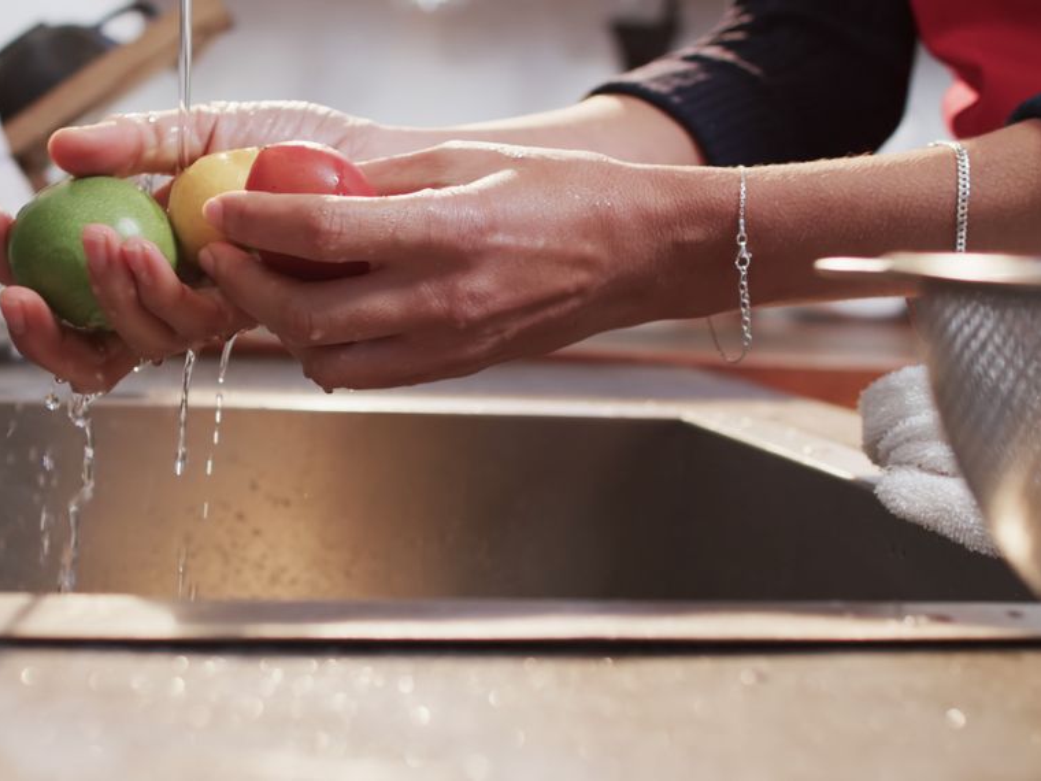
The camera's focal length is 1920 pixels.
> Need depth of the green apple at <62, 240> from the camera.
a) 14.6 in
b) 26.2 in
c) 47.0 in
b
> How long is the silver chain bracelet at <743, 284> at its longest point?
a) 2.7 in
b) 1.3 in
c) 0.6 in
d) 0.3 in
a
